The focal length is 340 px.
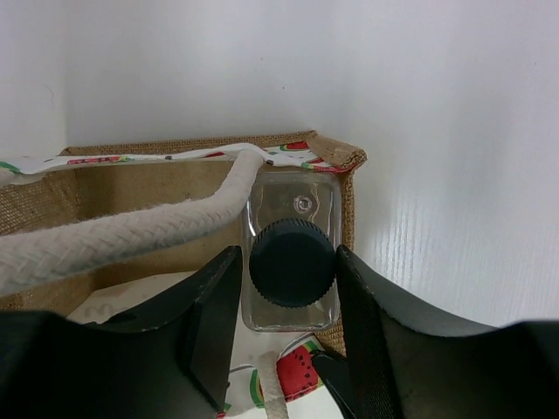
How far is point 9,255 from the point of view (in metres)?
0.062

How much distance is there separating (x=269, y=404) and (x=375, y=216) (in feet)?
0.616

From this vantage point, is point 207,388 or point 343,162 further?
point 343,162

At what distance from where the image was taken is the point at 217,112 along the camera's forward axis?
0.982ft

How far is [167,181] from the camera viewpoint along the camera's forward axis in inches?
11.87

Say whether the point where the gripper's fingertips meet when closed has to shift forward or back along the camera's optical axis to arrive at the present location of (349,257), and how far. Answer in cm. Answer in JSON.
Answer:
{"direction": "back", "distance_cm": 2.3}

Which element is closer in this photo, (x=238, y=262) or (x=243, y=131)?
(x=238, y=262)

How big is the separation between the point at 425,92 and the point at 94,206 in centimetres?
31.1

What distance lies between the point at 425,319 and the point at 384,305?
1.2 cm

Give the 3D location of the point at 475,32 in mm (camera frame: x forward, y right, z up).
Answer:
(297, 169, 156)

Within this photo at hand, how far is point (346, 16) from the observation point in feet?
0.961

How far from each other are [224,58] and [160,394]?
0.940ft

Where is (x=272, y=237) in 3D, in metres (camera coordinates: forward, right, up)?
(0.132, -0.005, -0.011)

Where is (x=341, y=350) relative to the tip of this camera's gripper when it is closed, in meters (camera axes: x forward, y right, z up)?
(0.033, 0.030, -0.056)

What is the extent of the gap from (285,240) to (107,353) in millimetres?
90

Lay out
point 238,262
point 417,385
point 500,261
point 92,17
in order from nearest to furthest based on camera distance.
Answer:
point 417,385, point 238,262, point 92,17, point 500,261

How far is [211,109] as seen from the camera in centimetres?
29.9

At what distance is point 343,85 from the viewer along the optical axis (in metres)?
0.300

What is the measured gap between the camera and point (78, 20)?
0.288 m

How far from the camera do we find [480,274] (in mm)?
324

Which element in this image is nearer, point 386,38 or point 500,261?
point 386,38

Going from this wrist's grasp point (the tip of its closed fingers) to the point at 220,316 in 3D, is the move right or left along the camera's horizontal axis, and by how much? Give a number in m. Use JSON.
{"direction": "left", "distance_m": 0.020}

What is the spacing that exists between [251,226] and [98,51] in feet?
0.820

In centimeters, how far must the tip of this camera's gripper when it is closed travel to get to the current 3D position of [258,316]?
3.2

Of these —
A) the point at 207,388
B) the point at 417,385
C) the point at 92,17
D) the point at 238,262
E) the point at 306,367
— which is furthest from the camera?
the point at 92,17

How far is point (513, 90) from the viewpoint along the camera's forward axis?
11.96 inches

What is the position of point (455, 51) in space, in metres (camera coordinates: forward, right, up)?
(0.299, 0.152, 0.141)
